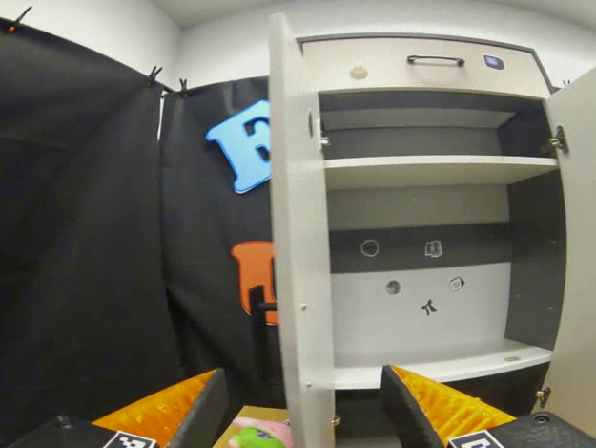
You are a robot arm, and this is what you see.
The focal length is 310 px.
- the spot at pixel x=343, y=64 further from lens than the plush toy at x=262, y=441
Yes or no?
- no
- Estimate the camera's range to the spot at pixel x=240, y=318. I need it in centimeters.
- about 93.3cm
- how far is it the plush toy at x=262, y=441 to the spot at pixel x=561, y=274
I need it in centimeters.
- about 76.5cm
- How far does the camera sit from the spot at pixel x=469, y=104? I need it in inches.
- about 19.6in
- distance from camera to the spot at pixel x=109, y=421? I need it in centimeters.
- about 7.1cm
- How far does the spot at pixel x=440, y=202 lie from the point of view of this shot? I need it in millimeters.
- about 686mm
